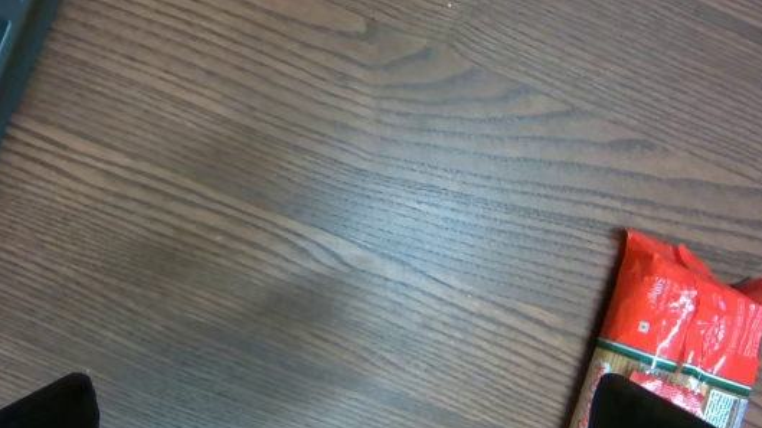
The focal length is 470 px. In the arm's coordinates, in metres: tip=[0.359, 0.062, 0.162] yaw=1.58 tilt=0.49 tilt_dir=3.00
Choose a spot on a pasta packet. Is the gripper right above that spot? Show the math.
Pasta packet: at (680, 340)
Where the gripper would land: (308, 302)
Error right in the image ≈ 0.199 m
Error up in the image ≈ -0.017 m
Image right, in the arm's axes = (cos(yaw), sin(yaw)) = (cos(1.58), sin(1.58)) = (-0.009, 1.000)
Image up, in the arm's axes = (-sin(yaw), cos(yaw)) = (-1.000, -0.009)
Move = error right × image right + error up × image up = 0.199 × (-0.009, 1.000) + (-0.017) × (-1.000, -0.009) = (0.015, 0.199) m
Target = tip + move = (0.359, 0.062) + (0.015, 0.199) = (0.374, 0.261) m
Distance to move = √(0.015² + 0.199²) = 0.200 m
Lined up (within 0.02 m)? 0.200 ≥ 0.02, so no
